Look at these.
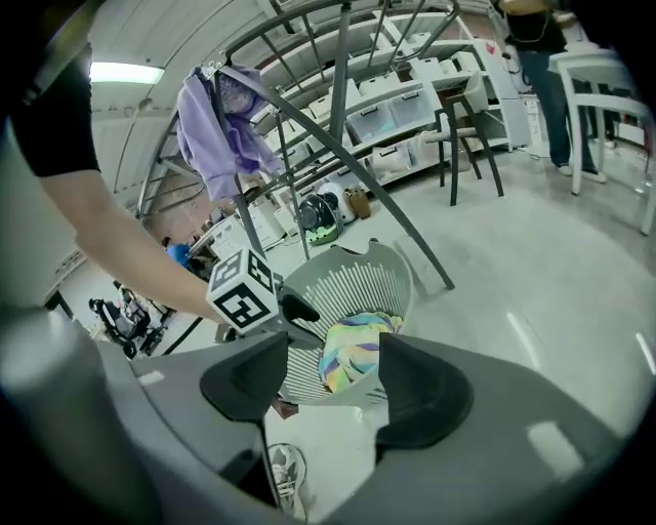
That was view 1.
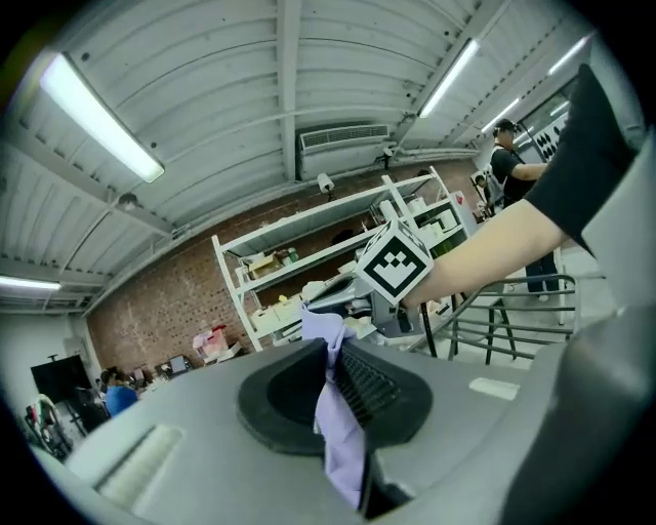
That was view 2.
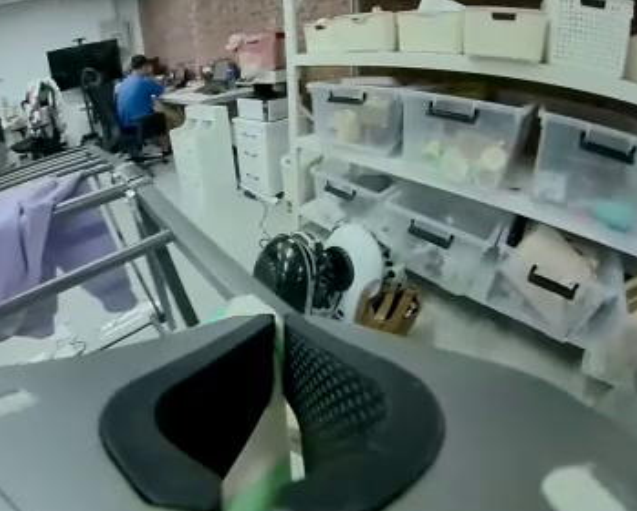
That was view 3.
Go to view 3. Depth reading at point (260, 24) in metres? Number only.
1.749

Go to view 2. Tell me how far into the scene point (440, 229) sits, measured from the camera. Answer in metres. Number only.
1.744

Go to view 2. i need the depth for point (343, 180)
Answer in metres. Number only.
2.263

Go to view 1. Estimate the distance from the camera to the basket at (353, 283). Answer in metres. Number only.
0.476

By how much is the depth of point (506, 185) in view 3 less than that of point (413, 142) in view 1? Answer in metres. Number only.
0.279

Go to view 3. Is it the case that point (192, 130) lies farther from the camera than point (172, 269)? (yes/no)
Yes

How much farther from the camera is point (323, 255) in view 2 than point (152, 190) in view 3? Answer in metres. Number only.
1.151

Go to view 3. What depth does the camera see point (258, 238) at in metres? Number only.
1.676

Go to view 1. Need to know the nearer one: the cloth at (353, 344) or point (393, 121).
cloth at (353, 344)

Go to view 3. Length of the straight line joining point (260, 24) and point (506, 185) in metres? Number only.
2.215

